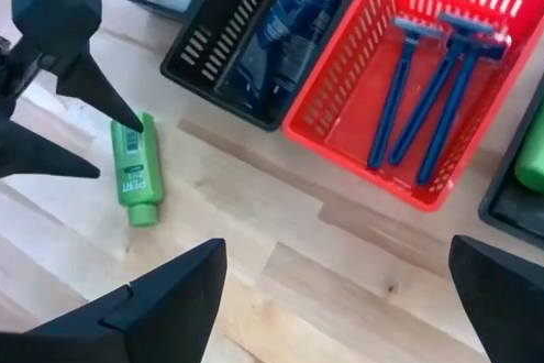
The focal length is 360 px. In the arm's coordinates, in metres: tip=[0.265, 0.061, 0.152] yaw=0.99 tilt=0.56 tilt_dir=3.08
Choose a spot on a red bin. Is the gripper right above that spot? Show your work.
Red bin: pixel (445, 110)
Spot straight below the gripper: (392, 247)
Error right in the image ≈ 0.040 m
Error up in the image ≈ 0.097 m
Image right, in the arm's axes = (cos(yaw), sin(yaw)) = (cos(0.99), sin(0.99)) = (0.549, 0.836)
Image up, in the arm's axes = (-sin(yaw), cos(yaw)) = (-0.836, 0.549)
Move = error right * image right + error up * image up = 0.040 * (0.549, 0.836) + 0.097 * (-0.836, 0.549) = (-0.059, 0.087) m
New position = tip + move = (0.265, 0.061) + (-0.059, 0.087) = (0.206, 0.148) m
Length of the move = sqrt((-0.059)^2 + 0.087^2) = 0.105 m
Lined up (within 0.02 m)? 0.105 >= 0.02, so no
